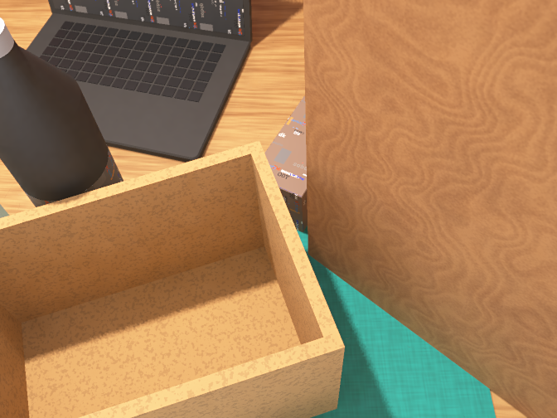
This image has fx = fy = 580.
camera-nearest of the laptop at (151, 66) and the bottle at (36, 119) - The bottle.
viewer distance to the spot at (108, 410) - 39.5 cm.
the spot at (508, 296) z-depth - 43.3 cm.
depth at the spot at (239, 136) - 74.6 cm.
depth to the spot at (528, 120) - 31.0 cm.
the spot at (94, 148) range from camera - 50.3 cm.
